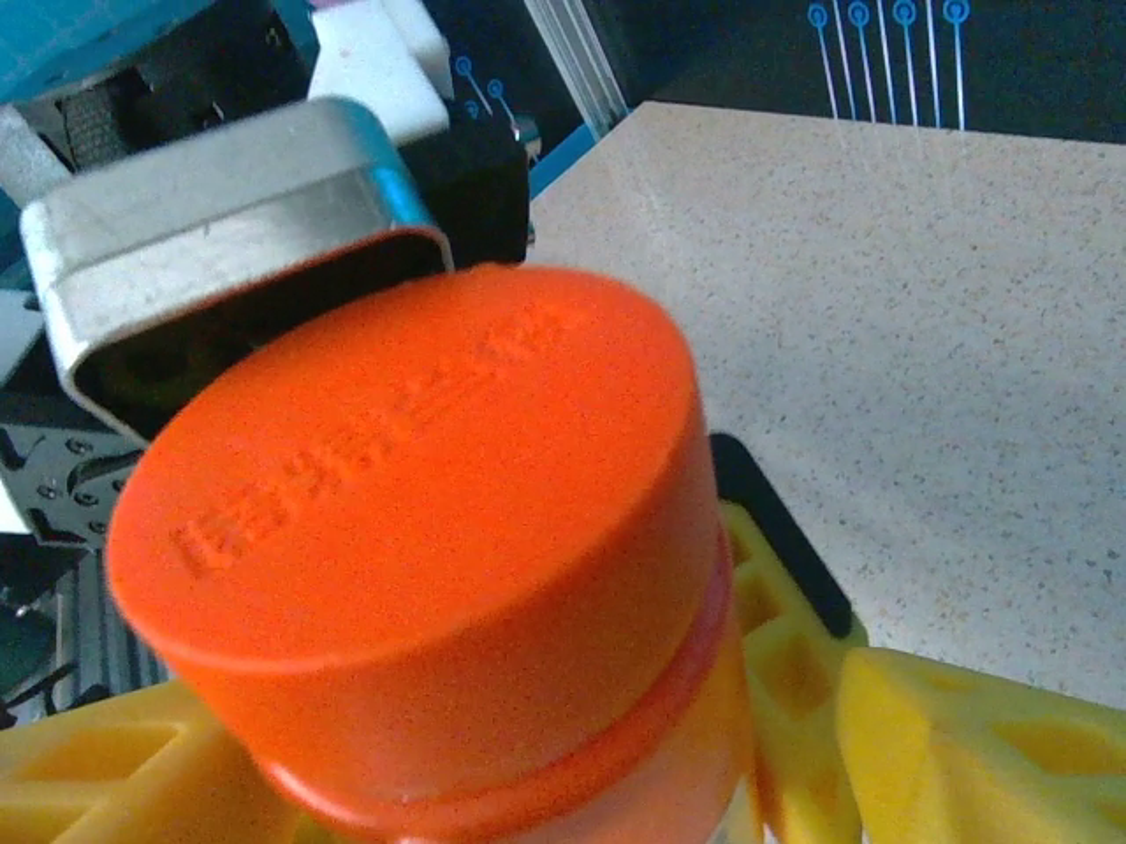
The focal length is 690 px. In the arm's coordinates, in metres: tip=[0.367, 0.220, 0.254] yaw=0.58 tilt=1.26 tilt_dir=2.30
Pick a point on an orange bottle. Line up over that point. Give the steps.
Orange bottle: pixel (424, 545)
Spot straight below the gripper: (575, 684)
Offset right in the picture ~ 0.014 m, ignoring height (the point only appears left of the landing spot because of the viewpoint)
Offset up in the picture ~ -0.015 m, ignoring height (the point only appears above the landing spot because of the viewpoint)
Picture right, in the arm's axes = (cos(yaw), sin(yaw)) = (cos(0.58), sin(0.58)) = (0.836, 0.548)
Picture up, in the arm's axes = (-sin(yaw), cos(yaw)) = (-0.548, 0.836)
Move = offset right * picture right + offset up * picture up = 0.014 * (0.836, 0.548) + (-0.015) * (-0.548, 0.836) = (0.020, -0.005) m
Goal = tip + move = (0.367, 0.220) + (0.020, -0.005) = (0.387, 0.215) m
Distance to move = sqrt(0.020**2 + (-0.005)**2) = 0.021 m
Already lined up (within 0.02 m)? 0.021 >= 0.02, so no
